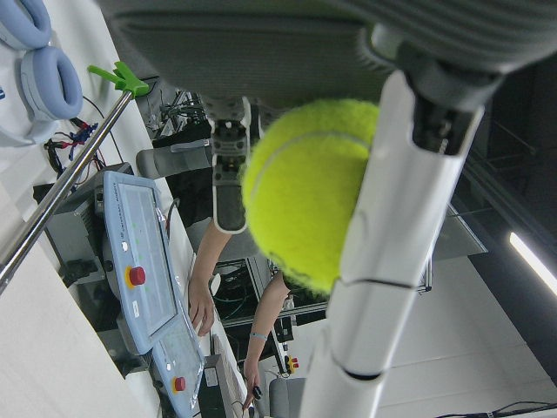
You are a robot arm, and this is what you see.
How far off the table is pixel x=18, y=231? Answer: It's 0.0 inches up.
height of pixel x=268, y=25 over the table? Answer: It's 12.3 inches up.
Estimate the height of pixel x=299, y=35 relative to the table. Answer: Its height is 12.5 inches.
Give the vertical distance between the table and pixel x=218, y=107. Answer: It's 11.3 inches up.
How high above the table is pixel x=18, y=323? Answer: It's 0.0 inches up.
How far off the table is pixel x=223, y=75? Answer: It's 11.7 inches up.
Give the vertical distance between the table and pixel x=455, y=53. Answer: Its height is 13.5 inches.
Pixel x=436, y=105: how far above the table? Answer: Its height is 13.5 inches.
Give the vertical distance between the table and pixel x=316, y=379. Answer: It's 12.1 inches up.
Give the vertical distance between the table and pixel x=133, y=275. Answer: It's 0.6 inches up.
